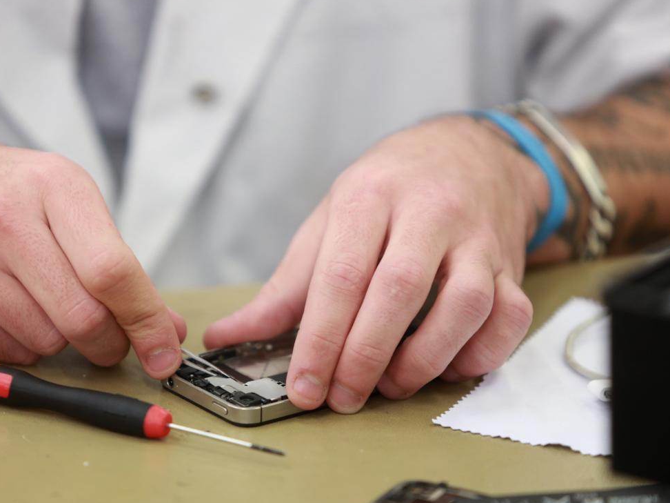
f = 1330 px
[request] What's the biggest dimension of the screwdriver shaft @ 227,439 in mm?
[reply] 48
[request] What is the depth value of the white microfiber cloth @ 544,389 in mm?
[reply] 611
[request] What's the depth to the screwdriver shaft @ 227,439 in mm?
[reply] 537
